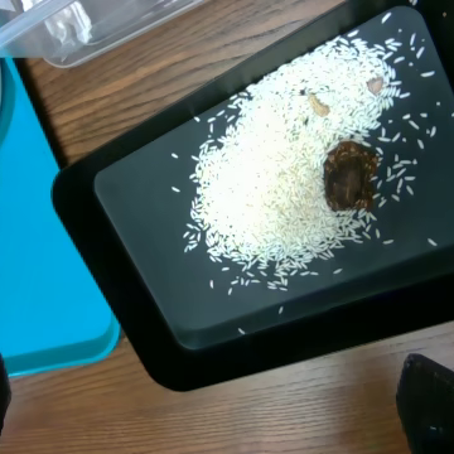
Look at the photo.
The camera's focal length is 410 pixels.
The brown scrap at (x=351, y=163) width, in meters?
0.030
Estimate the distance from the camera to the brown scrap at (x=351, y=163). (Unit: meters)
0.257
Compute the real length of the brown scrap at (x=351, y=163). (Unit: meters)
0.043
